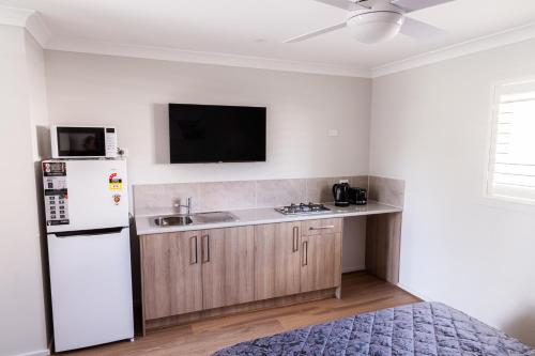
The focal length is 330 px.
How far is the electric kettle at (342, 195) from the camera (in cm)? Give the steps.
Endpoints: (341, 180), (341, 206)
True size ≈ 28.9 cm
Size in the image = 206 - 180 = 26 px
Distance = focal length * true size / size in the image = 330 * 28.9 / 26 = 366.8 cm
